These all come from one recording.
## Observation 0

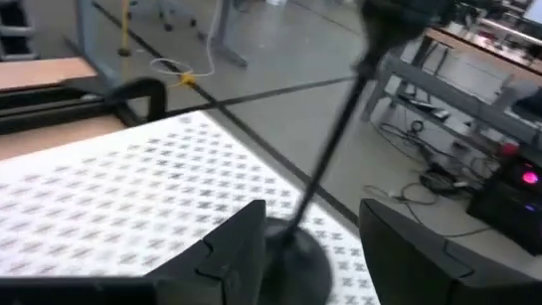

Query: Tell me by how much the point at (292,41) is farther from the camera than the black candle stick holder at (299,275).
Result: about 11.6 feet
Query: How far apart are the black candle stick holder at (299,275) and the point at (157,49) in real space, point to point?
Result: about 9.1 feet
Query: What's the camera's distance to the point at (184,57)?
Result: about 8.6 feet
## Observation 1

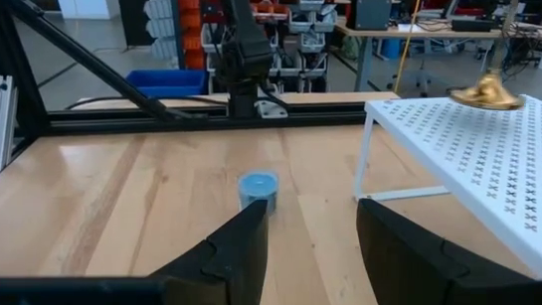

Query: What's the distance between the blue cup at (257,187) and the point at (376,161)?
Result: about 0.7 feet
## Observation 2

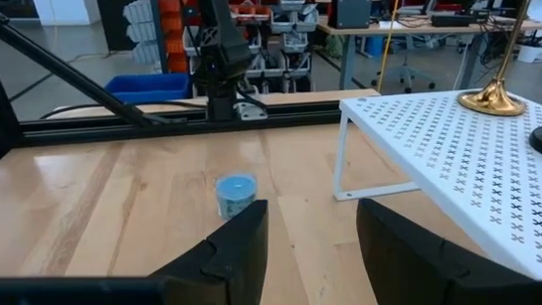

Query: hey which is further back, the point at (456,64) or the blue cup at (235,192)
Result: the point at (456,64)
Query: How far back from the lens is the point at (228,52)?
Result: about 1.7 feet
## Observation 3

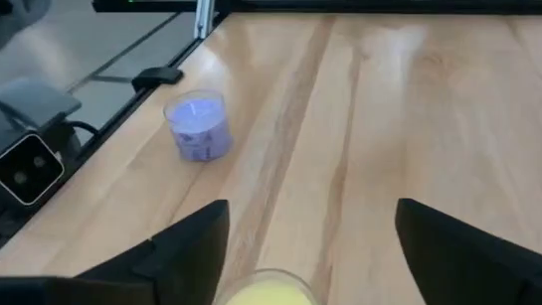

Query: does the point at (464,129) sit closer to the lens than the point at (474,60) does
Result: yes
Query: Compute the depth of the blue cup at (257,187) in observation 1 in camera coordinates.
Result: about 1.3 feet
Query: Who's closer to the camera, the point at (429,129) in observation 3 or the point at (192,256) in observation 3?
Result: the point at (192,256) in observation 3
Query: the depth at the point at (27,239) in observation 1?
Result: about 1.2 feet
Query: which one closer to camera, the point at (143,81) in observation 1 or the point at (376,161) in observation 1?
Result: the point at (376,161) in observation 1
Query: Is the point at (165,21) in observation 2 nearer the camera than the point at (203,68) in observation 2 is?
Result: no
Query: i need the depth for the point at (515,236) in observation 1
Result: about 0.6 feet
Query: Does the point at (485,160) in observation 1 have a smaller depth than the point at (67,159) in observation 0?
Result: no
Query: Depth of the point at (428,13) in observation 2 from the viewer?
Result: about 9.2 feet
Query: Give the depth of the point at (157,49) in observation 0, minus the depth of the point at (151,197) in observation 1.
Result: 7.2 feet
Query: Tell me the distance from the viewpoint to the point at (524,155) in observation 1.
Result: about 0.9 feet
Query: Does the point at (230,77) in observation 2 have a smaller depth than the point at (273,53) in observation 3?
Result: no
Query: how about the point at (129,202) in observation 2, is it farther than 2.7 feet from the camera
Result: no
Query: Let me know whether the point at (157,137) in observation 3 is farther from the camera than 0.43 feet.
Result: yes
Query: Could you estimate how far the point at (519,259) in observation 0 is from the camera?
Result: about 5.6 feet
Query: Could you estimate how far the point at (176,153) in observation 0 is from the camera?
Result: about 0.8 feet
